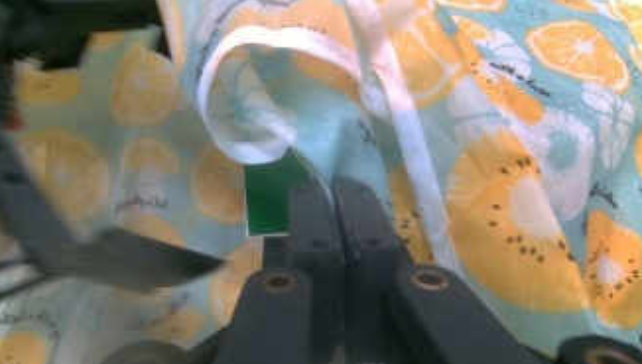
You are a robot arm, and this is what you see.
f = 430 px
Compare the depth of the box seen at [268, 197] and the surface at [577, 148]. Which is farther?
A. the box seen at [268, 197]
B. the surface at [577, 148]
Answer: B. the surface at [577, 148]
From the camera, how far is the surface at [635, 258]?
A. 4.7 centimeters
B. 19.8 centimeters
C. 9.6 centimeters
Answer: B. 19.8 centimeters
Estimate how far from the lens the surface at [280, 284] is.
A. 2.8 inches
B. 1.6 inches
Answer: A. 2.8 inches
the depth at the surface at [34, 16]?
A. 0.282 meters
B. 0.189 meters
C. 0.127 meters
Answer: C. 0.127 meters
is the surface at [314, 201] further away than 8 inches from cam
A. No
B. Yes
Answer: A. No
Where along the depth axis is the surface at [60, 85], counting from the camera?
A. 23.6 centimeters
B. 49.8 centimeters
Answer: A. 23.6 centimeters
